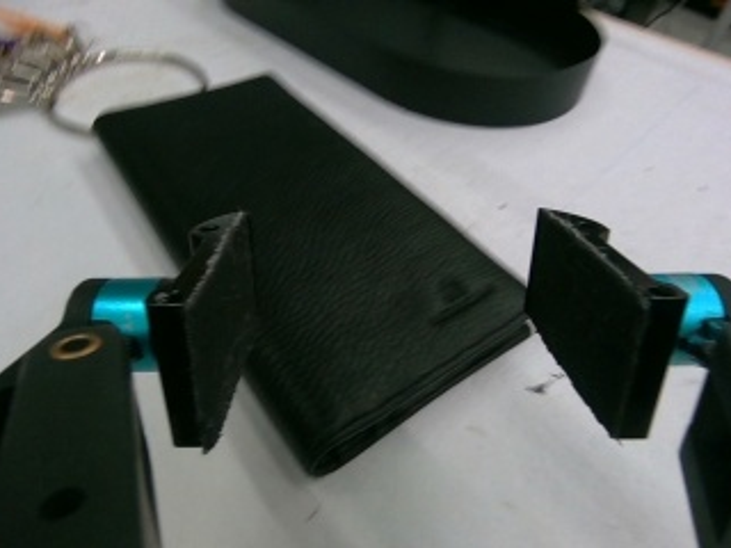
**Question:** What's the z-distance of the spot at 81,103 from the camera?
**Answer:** Its depth is about 257 millimeters.

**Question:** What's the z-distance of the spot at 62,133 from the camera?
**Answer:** Its depth is about 237 millimeters.

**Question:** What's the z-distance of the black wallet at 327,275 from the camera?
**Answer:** Its depth is about 164 millimeters.

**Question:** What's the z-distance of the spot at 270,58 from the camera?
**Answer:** Its depth is about 309 millimeters.

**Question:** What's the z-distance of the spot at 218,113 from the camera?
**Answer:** Its depth is about 225 millimeters.

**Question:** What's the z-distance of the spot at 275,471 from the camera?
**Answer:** Its depth is about 138 millimeters.

